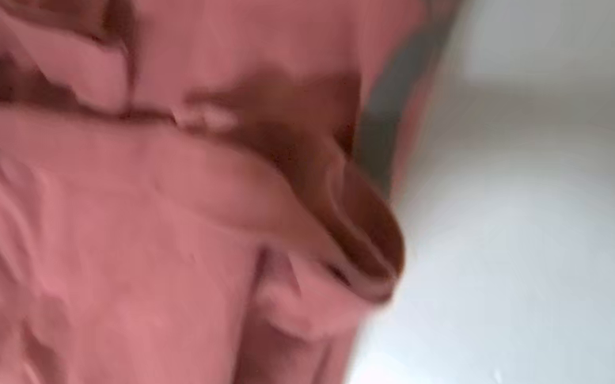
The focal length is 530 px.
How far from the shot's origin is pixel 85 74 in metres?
0.203

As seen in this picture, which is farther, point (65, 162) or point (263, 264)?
point (65, 162)

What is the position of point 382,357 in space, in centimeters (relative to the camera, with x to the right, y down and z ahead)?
(2.2, 5.1, 18.4)

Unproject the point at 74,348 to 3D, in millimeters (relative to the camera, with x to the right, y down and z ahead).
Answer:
(-97, 62, 208)

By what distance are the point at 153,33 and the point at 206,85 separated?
31mm

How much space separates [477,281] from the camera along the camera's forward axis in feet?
0.566

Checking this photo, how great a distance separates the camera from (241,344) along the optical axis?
0.560ft

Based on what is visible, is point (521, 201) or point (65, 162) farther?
point (65, 162)

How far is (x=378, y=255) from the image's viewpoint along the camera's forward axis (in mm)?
152

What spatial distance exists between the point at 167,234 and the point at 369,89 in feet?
0.261

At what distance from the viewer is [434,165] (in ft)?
0.568

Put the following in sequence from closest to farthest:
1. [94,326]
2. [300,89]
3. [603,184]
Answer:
[603,184]
[300,89]
[94,326]

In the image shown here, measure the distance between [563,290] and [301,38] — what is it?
103mm

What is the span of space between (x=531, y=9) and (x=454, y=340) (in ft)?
0.303

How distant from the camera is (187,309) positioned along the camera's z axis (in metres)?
0.169

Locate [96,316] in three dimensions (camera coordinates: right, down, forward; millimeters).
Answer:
(-85, 47, 201)

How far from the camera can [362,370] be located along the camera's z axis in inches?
7.32

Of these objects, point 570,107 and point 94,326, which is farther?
point 94,326

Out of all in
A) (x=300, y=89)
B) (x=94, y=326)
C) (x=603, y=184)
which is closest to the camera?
(x=603, y=184)

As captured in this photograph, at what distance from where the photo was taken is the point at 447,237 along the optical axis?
0.174m

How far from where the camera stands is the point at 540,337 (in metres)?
0.169
